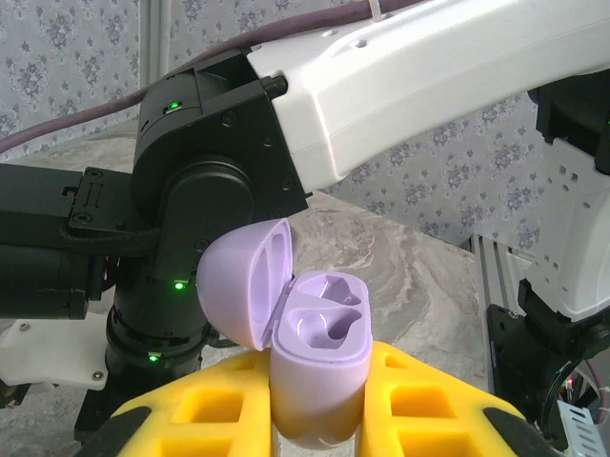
Range to the case @ column 319, row 333? Round it.
=> Roughly 0.08 meters.
Could you check if the point at column 376, row 79 is closer to the camera than 0.2 meters?
=> Yes.
Determine whether the point at column 579, row 232 or the point at column 235, row 323 is closer to the camera.
=> The point at column 235, row 323.
Compared with the point at column 222, row 327, is the point at column 458, row 234 farther from the camera?
=> Yes.
distance from the case @ column 319, row 333 to the point at column 458, row 234? Round it.
=> Roughly 0.73 meters.
